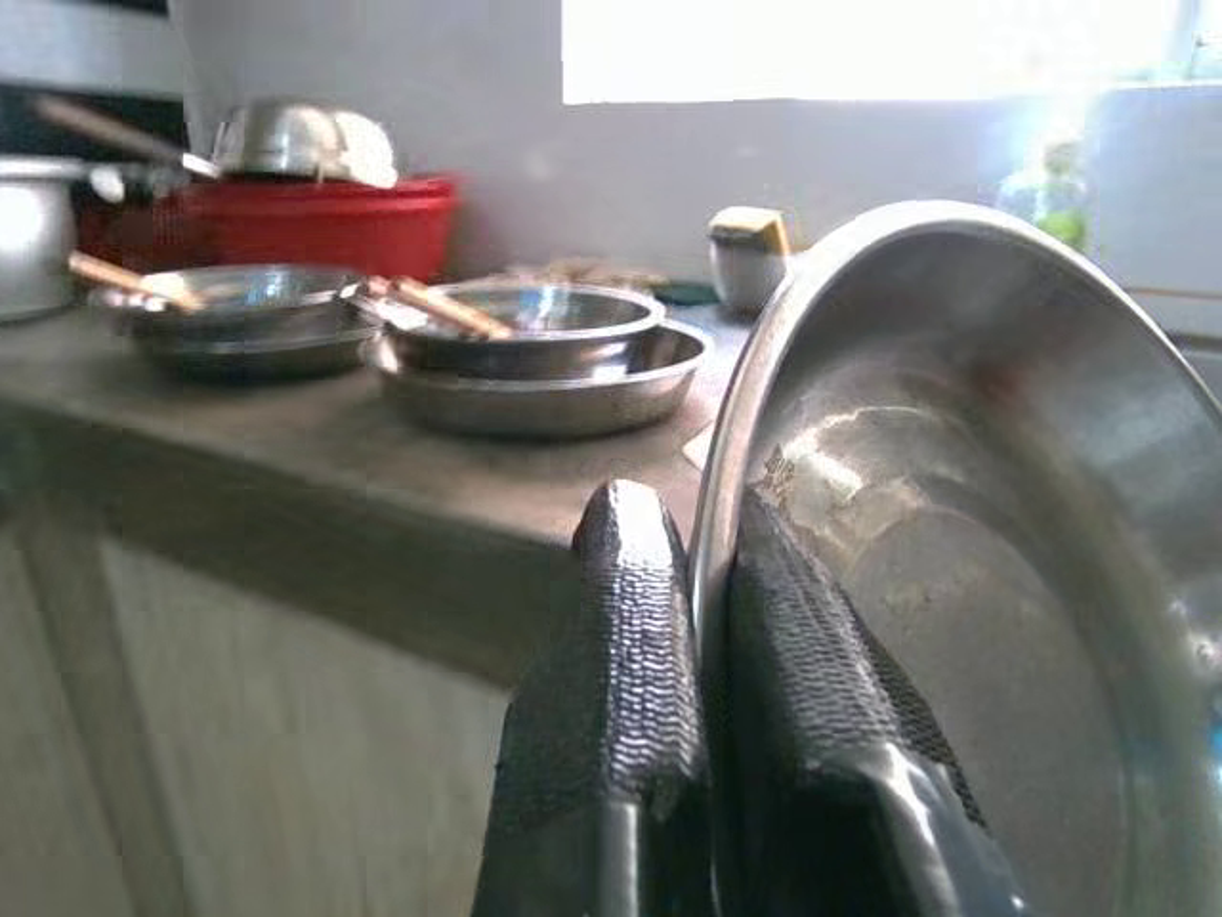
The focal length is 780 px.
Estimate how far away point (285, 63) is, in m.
0.976
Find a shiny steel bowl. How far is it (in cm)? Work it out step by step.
Pixel: (294, 138)
Endpoints: (218, 132), (391, 147)
Apparent span = √((391 − 218)² + (147 − 132)²) = 174 px
Physical span ≈ 15.8 cm
Distance = focal length × physical span / apparent span = 780 × 15.8 / 174 = 70.8 cm
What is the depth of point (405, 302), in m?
0.390
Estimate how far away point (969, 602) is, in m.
0.153
